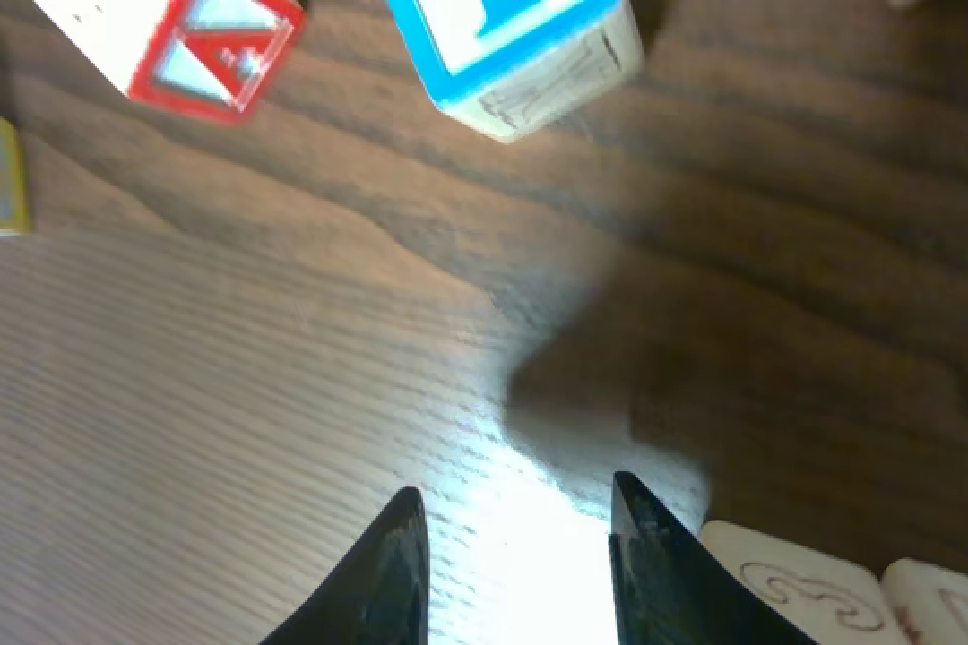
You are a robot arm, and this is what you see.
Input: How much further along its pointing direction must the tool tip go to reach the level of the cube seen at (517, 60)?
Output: 1.4cm
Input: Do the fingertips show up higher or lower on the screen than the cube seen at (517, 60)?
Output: lower
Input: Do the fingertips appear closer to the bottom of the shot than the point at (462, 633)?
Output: no
